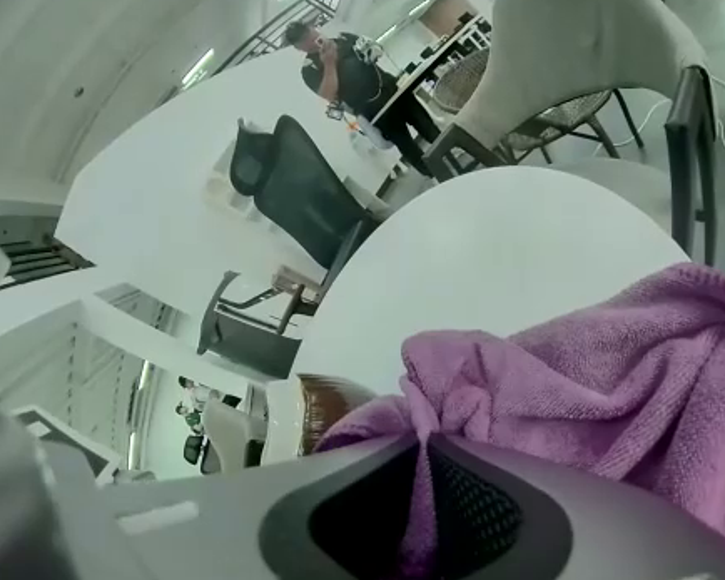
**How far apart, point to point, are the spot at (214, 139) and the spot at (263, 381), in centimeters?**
roughly 274.1 cm

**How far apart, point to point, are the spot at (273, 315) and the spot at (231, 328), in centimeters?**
roughly 34.1 cm

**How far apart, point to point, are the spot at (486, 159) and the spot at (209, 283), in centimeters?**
roughly 326.6 cm

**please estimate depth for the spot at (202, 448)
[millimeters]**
roughly 2398 mm

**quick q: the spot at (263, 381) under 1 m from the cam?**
no

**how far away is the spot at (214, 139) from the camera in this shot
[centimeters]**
roughly 267.4 cm

